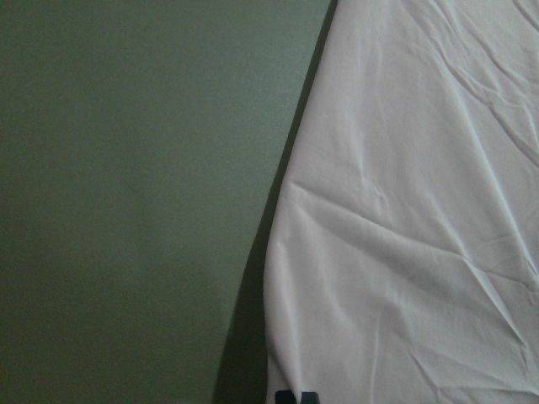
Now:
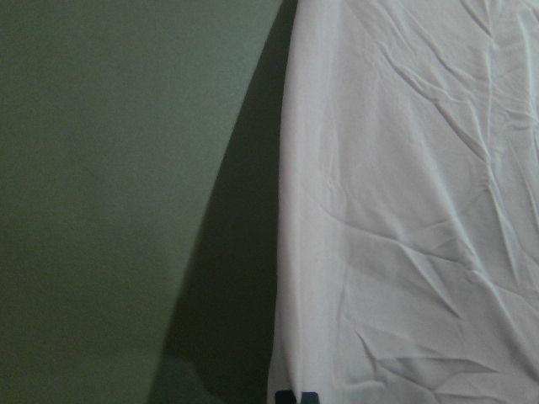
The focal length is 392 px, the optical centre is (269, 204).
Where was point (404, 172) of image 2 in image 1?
[462, 181]
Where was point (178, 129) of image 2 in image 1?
[224, 135]
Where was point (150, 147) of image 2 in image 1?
[194, 156]
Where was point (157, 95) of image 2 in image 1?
[201, 98]
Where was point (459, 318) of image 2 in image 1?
[523, 343]
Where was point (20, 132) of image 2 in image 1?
[54, 139]
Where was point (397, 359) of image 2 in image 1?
[460, 389]
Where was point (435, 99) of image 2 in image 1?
[490, 103]
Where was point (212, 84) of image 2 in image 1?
[259, 86]
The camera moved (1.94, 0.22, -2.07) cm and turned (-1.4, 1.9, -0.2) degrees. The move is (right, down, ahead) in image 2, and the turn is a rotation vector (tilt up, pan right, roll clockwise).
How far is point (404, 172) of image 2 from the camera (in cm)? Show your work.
In image 1: (462, 181)
Lens distortion: small
With the camera's turn undone = (462, 181) rotated by (1.4, -1.9, 0.2) degrees = (447, 172)
Shift in x = 447 - 404 = 43 px
Pixels from centre = 447 - 269 = 178 px
Depth = (focal length · move right - pixels from centre · move ahead) / shift = (392 · 1.94 - 178 · (-2.07)) / 43 = (760.48 - (-368.46)) / 43 = 1128.94 / 43 = 26.3 cm
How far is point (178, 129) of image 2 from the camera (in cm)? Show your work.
In image 1: (224, 135)
Lens distortion: small
With the camera's turn undone = (224, 135) rotated by (1.4, -1.9, 0.2) degrees = (211, 125)
Shift in x = 211 - 178 = 33 px
Pixels from centre = 211 - 269 = -58 px
Depth = (focal length · move right - pixels from centre · move ahead) / shift = (392 · 1.94 - (-58) · (-2.07)) / 33 = (760.48 - 120.06) / 33 = 640.42 / 33 = 19.4 cm
